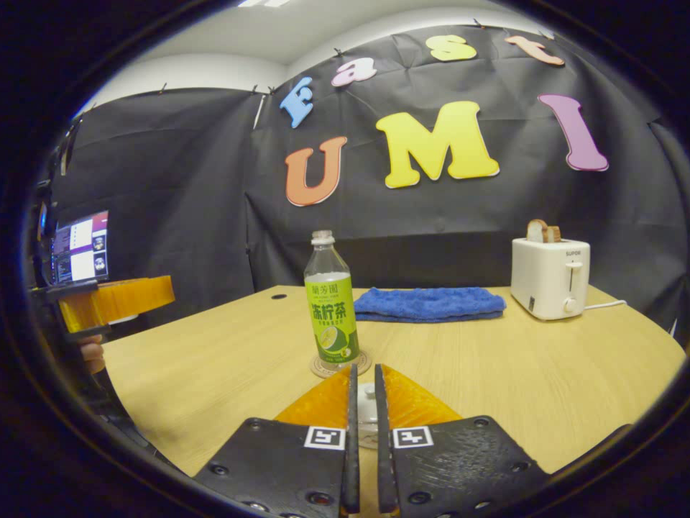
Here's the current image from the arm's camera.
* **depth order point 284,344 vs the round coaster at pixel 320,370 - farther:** Point 284,344
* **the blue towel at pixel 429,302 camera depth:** 46.5cm
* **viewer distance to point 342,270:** 27.7cm
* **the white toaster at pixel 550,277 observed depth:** 27.0cm
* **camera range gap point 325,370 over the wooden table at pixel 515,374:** 9.4cm
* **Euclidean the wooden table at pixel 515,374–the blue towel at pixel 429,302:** 28.2cm
